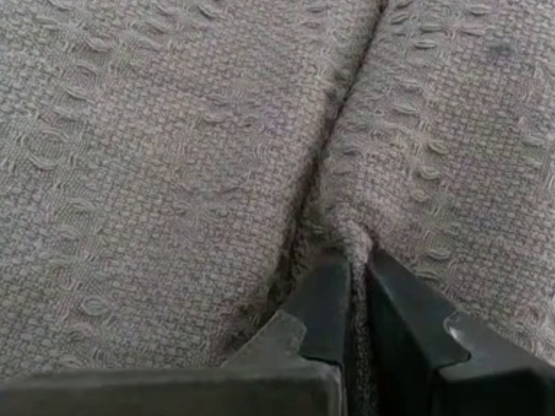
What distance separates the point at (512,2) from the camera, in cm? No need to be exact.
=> Approximately 11 centimeters
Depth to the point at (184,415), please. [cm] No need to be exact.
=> Approximately 4 centimeters
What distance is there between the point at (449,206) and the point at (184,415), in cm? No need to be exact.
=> Approximately 7 centimeters
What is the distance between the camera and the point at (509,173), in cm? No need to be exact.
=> Approximately 9 centimeters
